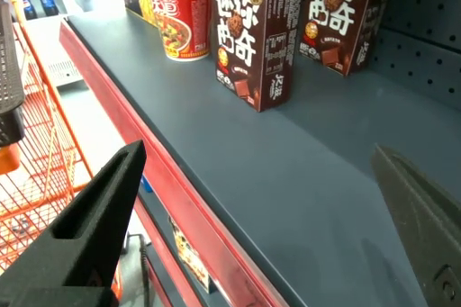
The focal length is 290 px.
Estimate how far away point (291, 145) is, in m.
0.291
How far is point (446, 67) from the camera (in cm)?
32.9
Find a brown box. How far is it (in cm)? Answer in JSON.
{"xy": [341, 22], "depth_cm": 36.4}
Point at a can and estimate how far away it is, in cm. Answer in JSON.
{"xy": [181, 13], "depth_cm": 36.2}
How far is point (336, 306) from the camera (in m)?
0.189
